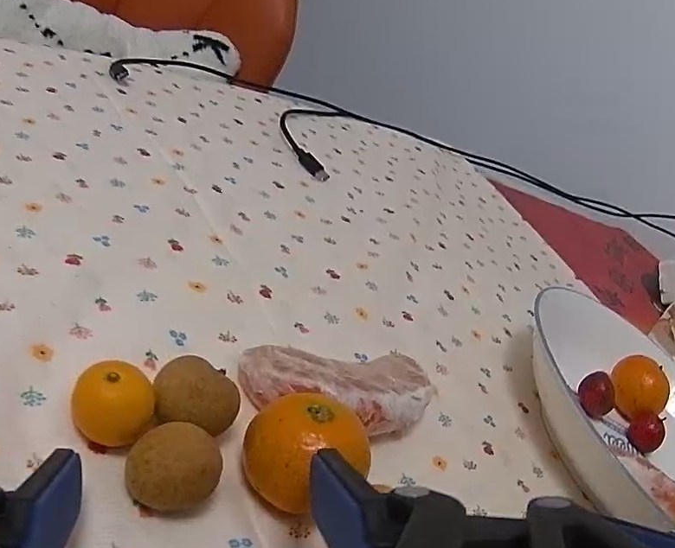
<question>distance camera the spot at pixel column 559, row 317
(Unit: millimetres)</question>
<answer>375 millimetres</answer>
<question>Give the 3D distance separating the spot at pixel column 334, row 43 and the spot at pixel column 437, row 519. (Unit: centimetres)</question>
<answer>161.7 centimetres</answer>
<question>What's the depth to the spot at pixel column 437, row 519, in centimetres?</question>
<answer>9.9 centimetres</answer>
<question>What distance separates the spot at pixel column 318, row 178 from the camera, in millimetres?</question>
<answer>433 millimetres</answer>
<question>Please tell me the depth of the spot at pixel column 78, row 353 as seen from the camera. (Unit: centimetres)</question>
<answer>20.0 centimetres</answer>
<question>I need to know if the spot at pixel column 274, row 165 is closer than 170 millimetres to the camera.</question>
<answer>No</answer>
